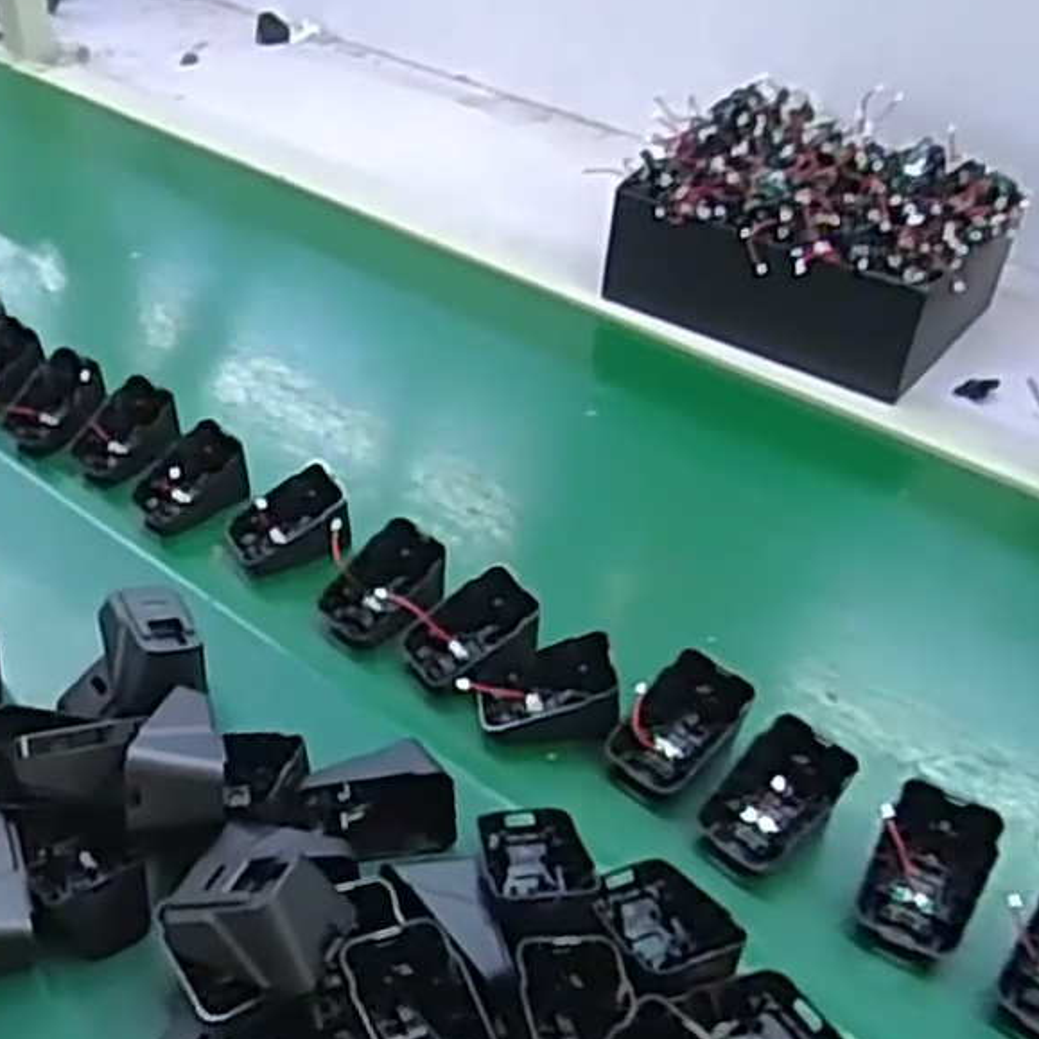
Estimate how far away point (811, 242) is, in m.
0.795
